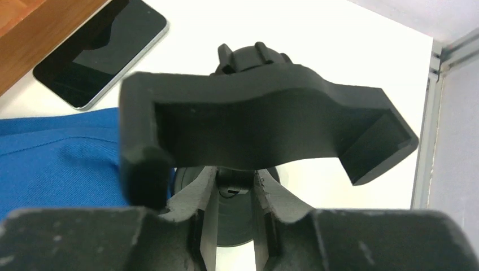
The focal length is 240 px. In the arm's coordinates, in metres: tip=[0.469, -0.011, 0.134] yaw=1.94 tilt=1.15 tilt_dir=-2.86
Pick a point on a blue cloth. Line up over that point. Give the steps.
Blue cloth: at (59, 149)
Spot straight below the gripper: (235, 163)
Gap right in the picture ≈ -0.137 m
Gap up in the picture ≈ 0.019 m
Picture right, in the arm's axes = (cos(yaw), sin(yaw)) = (cos(1.94), sin(1.94)) = (-0.361, 0.933)
Picture up, in the arm's axes = (-sin(yaw), cos(yaw)) = (-0.933, -0.361)
Move = gap right * picture right + gap up * picture up = -0.137 * (-0.361, 0.933) + 0.019 * (-0.933, -0.361) = (0.032, -0.135) m
Goal = tip + move = (0.469, -0.011) + (0.032, -0.135) = (0.501, -0.146) m
Length of the move = sqrt(0.032^2 + (-0.135)^2) = 0.139 m
Lined up before the move (within 0.02 m)? 0.139 >= 0.02, so no
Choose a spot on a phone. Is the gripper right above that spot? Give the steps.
Phone: at (83, 67)
Spot straight below the gripper: (235, 163)
Gap right in the picture ≈ -0.148 m
Gap up in the picture ≈ 0.118 m
Picture right, in the arm's axes = (cos(yaw), sin(yaw)) = (cos(1.94), sin(1.94)) = (-0.361, 0.933)
Picture up, in the arm's axes = (-sin(yaw), cos(yaw)) = (-0.933, -0.361)
Move = gap right * picture right + gap up * picture up = -0.148 * (-0.361, 0.933) + 0.118 * (-0.933, -0.361) = (-0.057, -0.181) m
Goal = tip + move = (0.469, -0.011) + (-0.057, -0.181) = (0.412, -0.192) m
Length of the move = sqrt((-0.057)^2 + (-0.181)^2) = 0.190 m
Lined up (within 0.02 m)? 0.190 >= 0.02, so no
